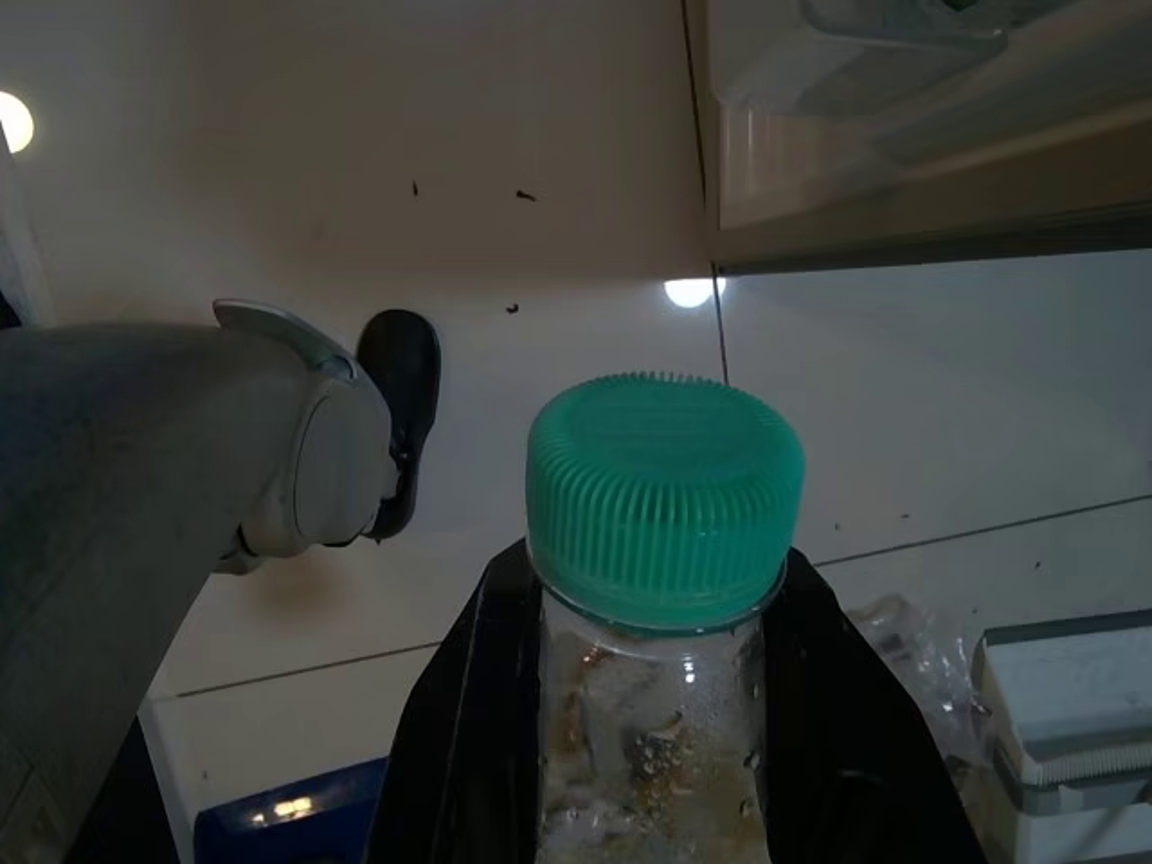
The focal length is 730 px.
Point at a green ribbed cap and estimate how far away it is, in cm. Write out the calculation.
Location: (666, 481)
Edges: (527, 485), (795, 519)
Apparent size = √((795 - 527)² + (519 - 485)²) = 270 px
Actual size ≈ 2.7 cm
Distance from the camera = focal length × actual size / apparent size = 730 × 2.7 / 270 = 7.3 cm
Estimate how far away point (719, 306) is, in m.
0.694
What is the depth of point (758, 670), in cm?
7.8
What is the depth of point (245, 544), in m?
0.265
